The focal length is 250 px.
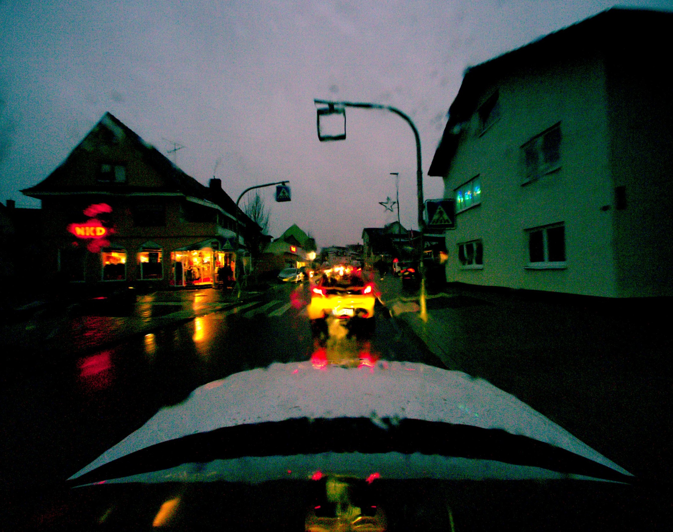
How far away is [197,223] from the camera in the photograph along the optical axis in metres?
19.2

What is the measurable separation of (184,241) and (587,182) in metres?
22.1

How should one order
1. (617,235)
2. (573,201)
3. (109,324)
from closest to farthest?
(617,235)
(573,201)
(109,324)

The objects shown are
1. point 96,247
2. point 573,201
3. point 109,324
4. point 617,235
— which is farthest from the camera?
point 96,247

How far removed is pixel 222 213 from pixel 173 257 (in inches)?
203

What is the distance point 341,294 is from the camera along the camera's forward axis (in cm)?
613

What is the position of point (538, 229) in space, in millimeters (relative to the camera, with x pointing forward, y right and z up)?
(7901, 6193, 1093)

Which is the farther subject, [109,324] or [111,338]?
[109,324]

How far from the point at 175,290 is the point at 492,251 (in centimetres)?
1974

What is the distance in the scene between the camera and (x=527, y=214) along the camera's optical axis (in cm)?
822

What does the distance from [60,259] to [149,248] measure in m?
5.46

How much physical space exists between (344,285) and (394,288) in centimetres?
974

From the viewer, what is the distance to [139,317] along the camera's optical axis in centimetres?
808

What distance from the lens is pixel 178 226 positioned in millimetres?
18991

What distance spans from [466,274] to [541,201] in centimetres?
493

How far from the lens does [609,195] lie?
583 centimetres

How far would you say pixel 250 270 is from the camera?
26.7m

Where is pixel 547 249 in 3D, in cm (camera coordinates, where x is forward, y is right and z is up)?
(759, 623, 44)

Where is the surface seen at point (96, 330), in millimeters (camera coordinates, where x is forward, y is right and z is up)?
(6617, -6436, -1704)

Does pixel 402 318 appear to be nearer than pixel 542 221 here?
Yes

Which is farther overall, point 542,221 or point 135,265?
point 135,265

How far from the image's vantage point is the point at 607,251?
588 cm

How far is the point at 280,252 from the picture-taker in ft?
117
